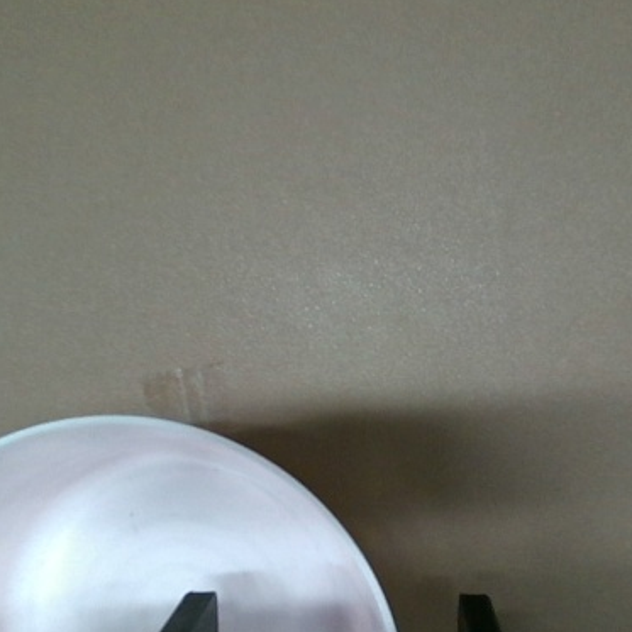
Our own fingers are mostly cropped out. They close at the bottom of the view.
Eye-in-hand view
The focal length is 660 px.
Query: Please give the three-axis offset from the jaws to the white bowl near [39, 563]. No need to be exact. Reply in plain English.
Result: Go 8 centimetres to the left, 1 centimetre up and 1 centimetre forward.
